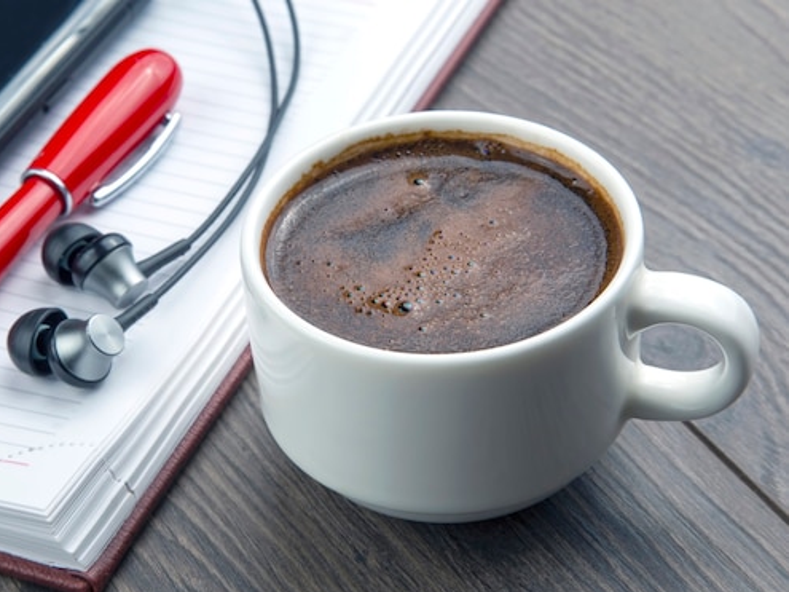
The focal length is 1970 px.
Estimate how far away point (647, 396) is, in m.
0.374
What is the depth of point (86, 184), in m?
0.456
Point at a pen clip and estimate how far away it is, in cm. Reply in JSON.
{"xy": [137, 163], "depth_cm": 46.6}
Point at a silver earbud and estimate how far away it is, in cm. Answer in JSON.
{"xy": [66, 345], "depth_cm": 40.8}
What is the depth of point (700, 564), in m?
0.379
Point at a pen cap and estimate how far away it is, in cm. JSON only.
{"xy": [110, 122], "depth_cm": 46.1}
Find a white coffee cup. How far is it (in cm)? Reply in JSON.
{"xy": [490, 390], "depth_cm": 35.2}
